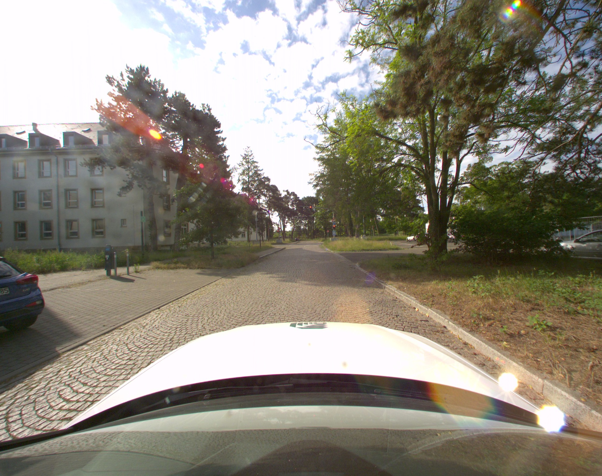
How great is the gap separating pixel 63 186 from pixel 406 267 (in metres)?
36.3

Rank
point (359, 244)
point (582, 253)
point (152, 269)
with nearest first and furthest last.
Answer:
point (582, 253) < point (152, 269) < point (359, 244)

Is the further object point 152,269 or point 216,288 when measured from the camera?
point 152,269

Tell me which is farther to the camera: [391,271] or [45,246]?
[45,246]

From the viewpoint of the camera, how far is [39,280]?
4.42m

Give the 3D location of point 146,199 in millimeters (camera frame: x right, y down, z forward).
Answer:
(-18418, -4207, 26217)

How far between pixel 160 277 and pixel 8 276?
21.5ft

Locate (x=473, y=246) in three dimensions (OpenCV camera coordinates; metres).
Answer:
(6.79, 0.41, 9.11)

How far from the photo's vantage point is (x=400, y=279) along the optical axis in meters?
7.04

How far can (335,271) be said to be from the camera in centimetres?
998

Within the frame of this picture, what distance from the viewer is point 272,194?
192 ft

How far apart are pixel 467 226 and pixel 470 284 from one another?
18.7 ft

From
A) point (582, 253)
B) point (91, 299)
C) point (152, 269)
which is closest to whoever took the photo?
point (91, 299)

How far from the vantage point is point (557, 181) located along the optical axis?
705 centimetres

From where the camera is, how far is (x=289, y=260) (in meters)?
14.8

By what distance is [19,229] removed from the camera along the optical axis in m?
26.0

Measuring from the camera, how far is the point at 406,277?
23.2 feet

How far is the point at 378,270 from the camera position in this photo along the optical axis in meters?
8.54

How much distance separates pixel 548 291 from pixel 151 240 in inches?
1080

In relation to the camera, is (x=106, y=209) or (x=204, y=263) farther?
(x=106, y=209)

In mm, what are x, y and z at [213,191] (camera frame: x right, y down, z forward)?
(-6048, -2933, 14890)

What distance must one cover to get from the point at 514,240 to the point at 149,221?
2774 cm

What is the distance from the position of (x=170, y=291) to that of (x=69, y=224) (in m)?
29.5
